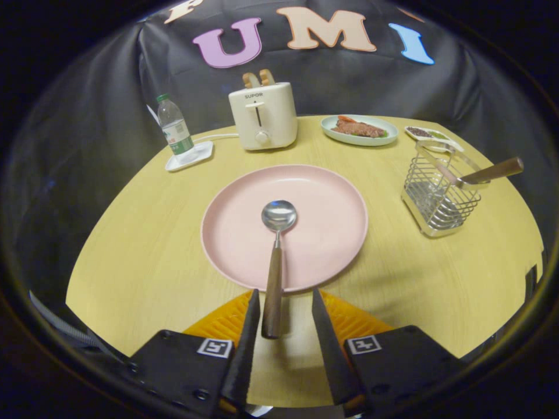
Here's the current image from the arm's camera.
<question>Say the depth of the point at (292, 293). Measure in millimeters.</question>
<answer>172mm</answer>
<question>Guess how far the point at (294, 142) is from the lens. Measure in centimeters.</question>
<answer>43.9cm</answer>
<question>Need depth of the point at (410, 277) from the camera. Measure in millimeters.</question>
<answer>158mm</answer>
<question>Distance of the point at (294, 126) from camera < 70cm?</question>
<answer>yes</answer>
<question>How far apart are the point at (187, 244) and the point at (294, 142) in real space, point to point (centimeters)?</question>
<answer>35.2cm</answer>
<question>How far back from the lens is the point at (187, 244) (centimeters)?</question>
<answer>24.5cm</answer>
